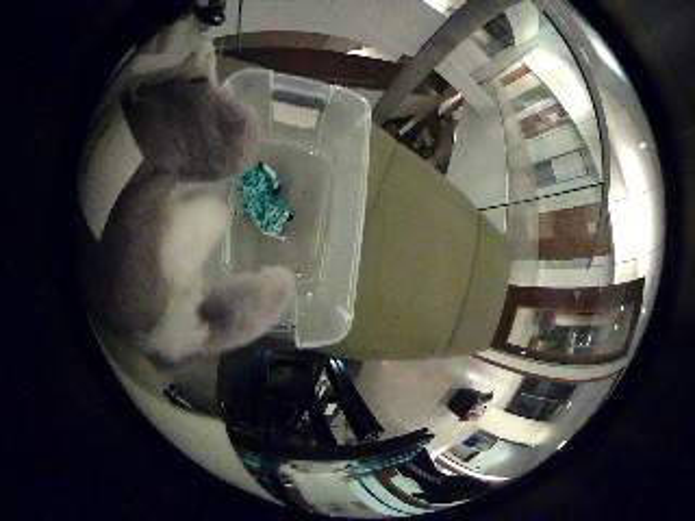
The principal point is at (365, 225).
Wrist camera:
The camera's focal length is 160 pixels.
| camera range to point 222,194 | 29.7 centimeters. |
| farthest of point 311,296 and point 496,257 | Point 496,257. |
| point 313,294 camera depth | 36.0 centimeters. |
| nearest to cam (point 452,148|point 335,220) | Point 335,220. |
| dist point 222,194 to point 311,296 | 32.3 centimeters. |
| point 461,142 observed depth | 391.4 centimeters. |
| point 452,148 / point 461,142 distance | 33.0 centimeters. |
